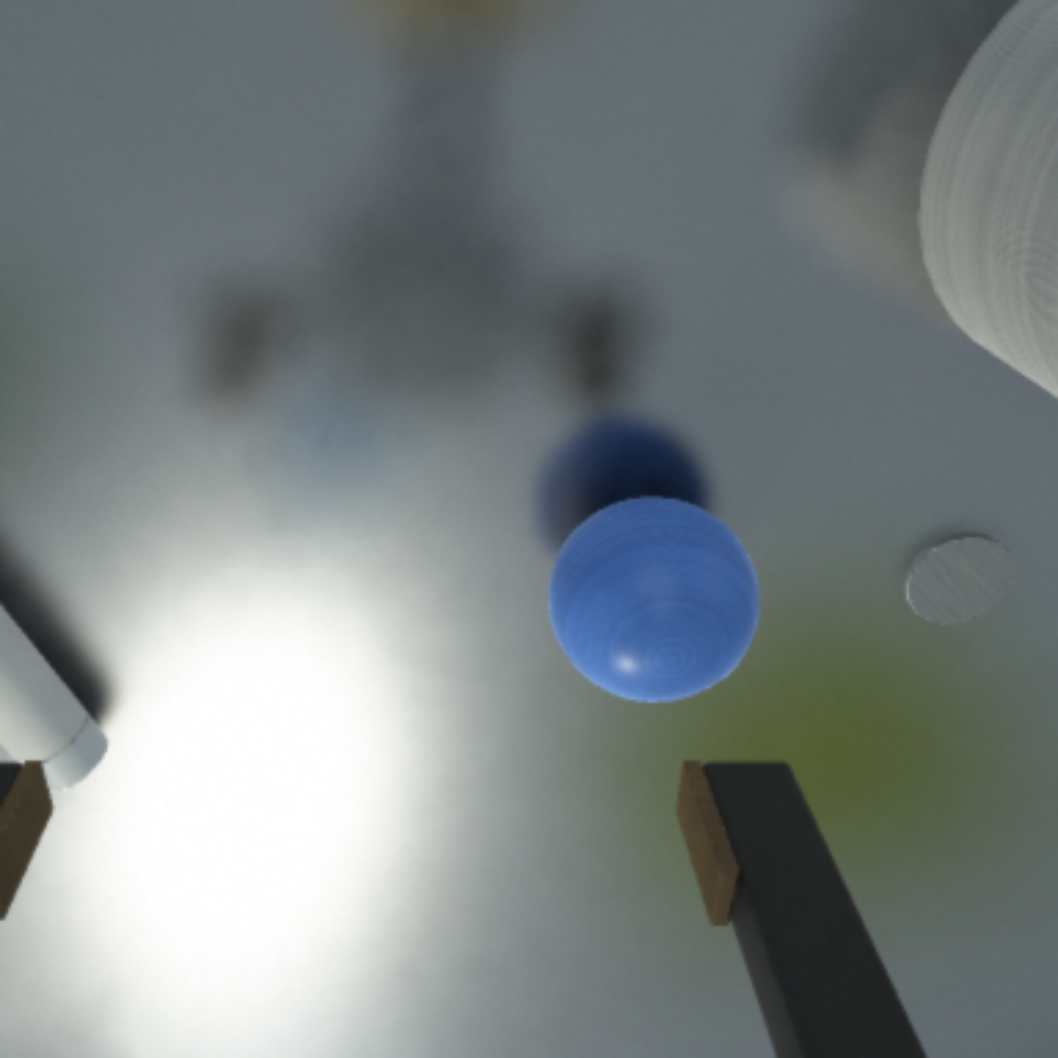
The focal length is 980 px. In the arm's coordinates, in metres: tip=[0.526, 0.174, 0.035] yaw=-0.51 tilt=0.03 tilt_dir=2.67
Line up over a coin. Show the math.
Coin: at (960, 579)
Going straight down, the gripper lands at: (391, 525)
Offset right in the picture ≈ 0.120 m
Offset up in the picture ≈ -0.011 m
Picture right, in the arm's axes = (cos(yaw), sin(yaw)) = (cos(-0.51), sin(-0.51)) = (0.873, -0.488)
Picture up, in the arm's axes = (-sin(yaw), cos(yaw)) = (0.488, 0.873)
Move = offset right × picture right + offset up × picture up = 0.120 × (0.873, -0.488) + (-0.011) × (0.488, 0.873) = (0.099, -0.068) m
Goal = tip + move = (0.526, 0.174) + (0.099, -0.068) = (0.625, 0.106) m
Distance to move = √(0.099² + (-0.068)²) = 0.120 m
Lined up already (within 0.02 m)? 0.120 ≥ 0.02, so no
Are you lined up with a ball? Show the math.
Ball: at (654, 599)
Going straight down, the gripper lands at: (391, 525)
Offset right in the picture ≈ 0.049 m
Offset up in the picture ≈ 0.005 m (as if seen from straight overhead; perspective puts the point's pixel below the landing spot)
Picture right, in the arm's axes = (cos(yaw), sin(yaw)) = (cos(-0.51), sin(-0.51)) = (0.873, -0.488)
Picture up, in the arm's axes = (-sin(yaw), cos(yaw)) = (0.488, 0.873)
Move = offset right × picture right + offset up × picture up = 0.049 × (0.873, -0.488) + 0.005 × (0.488, 0.873) = (0.045, -0.020) m
Goal = tip + move = (0.526, 0.174) + (0.045, -0.020) = (0.571, 0.154) m
Distance to move = √(0.045² + (-0.020)²) = 0.049 m
Lined up (within 0.02 m)? 0.049 ≥ 0.02, so no
